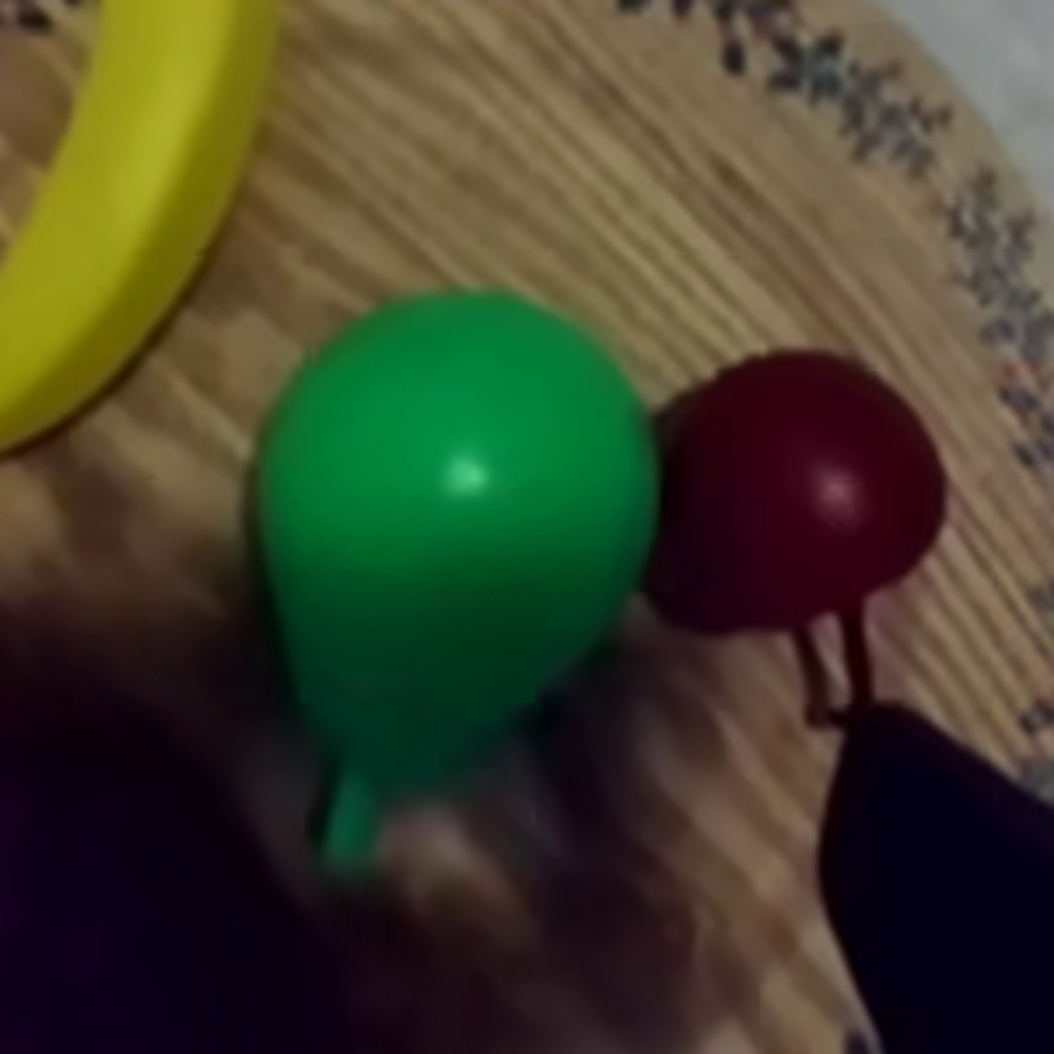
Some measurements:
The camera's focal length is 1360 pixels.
Operator: Packing a shelf left to right in the order shown in the photo, does the small red fruit at (800, 491) go in after or before the pear?
Robot: After
Operator: If the small red fruit at (800, 491) got shoved away from the pear, would it move to the right from the camera's view?
Robot: Yes
